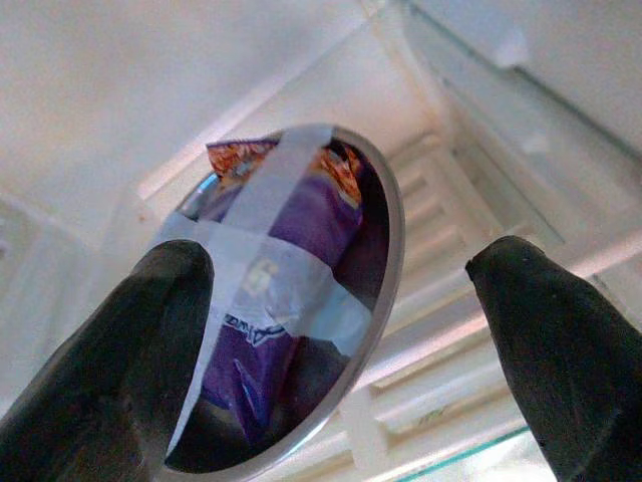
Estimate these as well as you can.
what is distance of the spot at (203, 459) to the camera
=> Estimated at 0.125 meters.
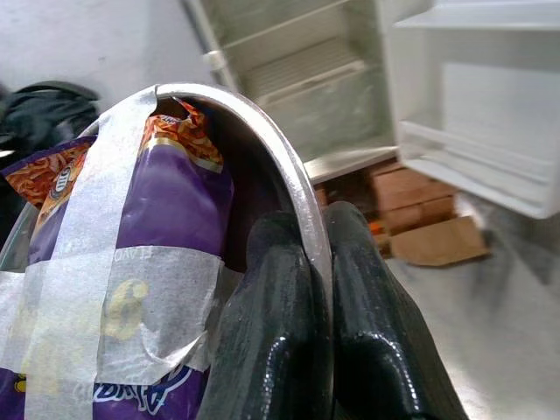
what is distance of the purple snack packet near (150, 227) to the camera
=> Estimated at 0.094 meters.
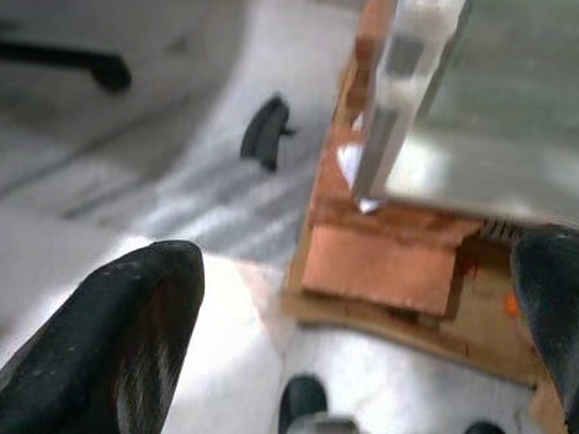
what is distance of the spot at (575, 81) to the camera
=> Estimated at 0.436 meters.
